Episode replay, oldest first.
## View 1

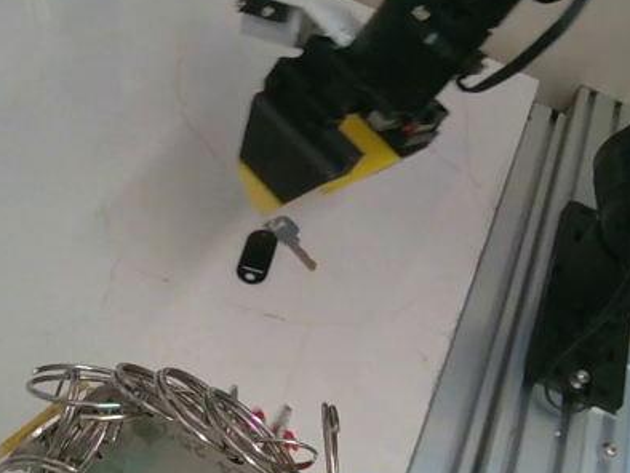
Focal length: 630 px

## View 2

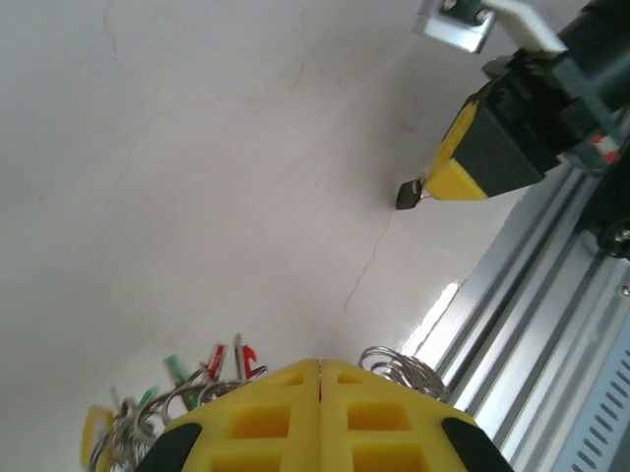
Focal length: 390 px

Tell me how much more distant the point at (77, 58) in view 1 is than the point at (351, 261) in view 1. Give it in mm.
89 millimetres
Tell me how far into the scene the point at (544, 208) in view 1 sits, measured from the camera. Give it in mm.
560 millimetres
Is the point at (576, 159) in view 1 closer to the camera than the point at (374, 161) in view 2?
No
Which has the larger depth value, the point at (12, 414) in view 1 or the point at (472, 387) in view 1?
The point at (472, 387) in view 1
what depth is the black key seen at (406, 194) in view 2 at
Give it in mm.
309 millimetres
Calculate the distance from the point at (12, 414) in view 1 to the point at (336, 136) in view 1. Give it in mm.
234 millimetres
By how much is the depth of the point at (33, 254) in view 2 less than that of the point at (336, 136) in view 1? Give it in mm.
63 millimetres
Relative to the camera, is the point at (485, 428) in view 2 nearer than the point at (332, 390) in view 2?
No
